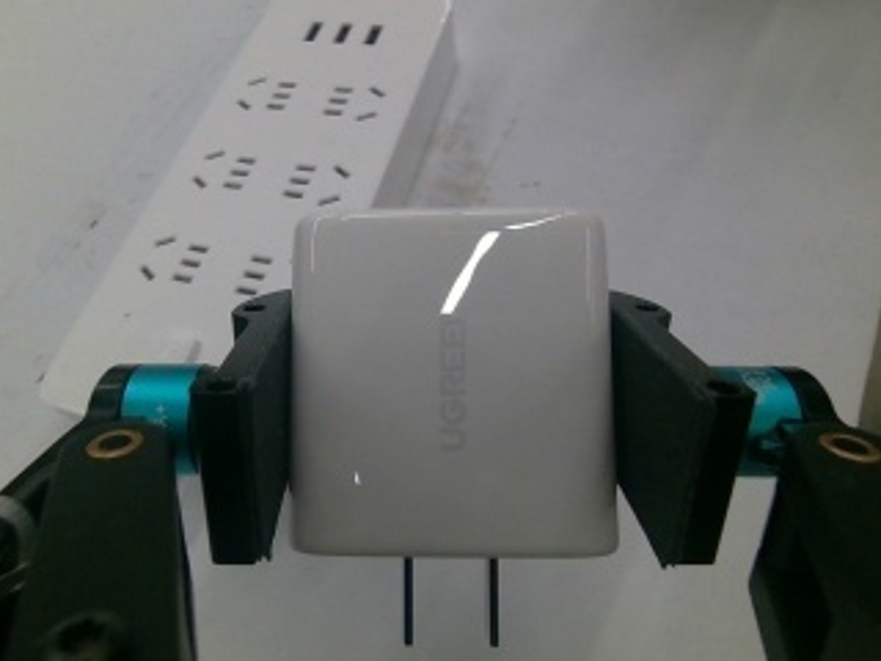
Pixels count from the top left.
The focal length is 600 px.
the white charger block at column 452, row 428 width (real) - 49 millimetres
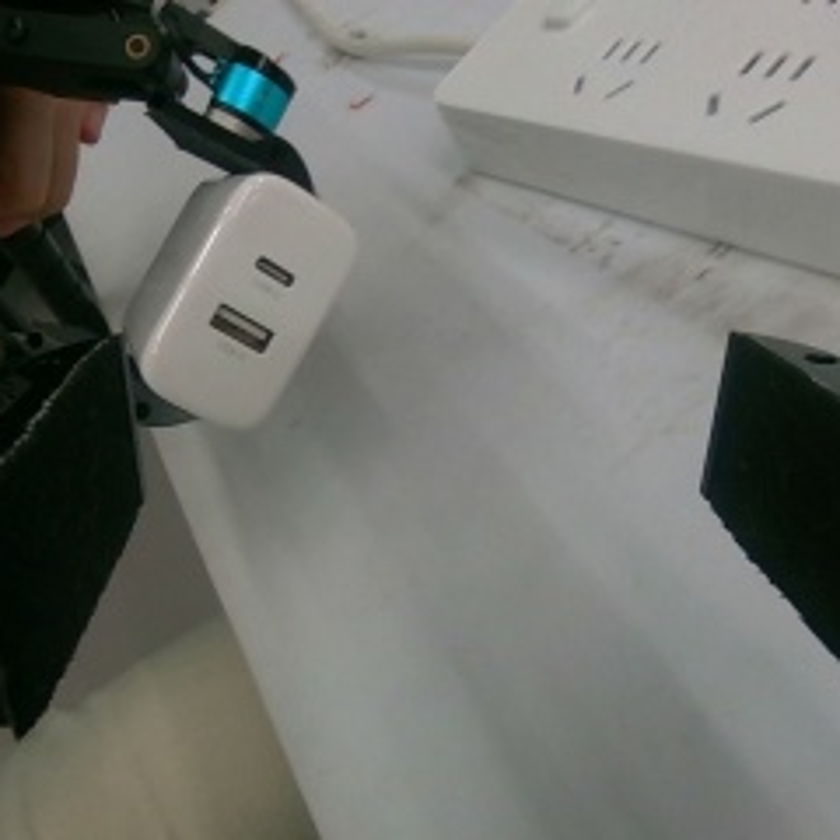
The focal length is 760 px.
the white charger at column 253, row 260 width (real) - 34 millimetres
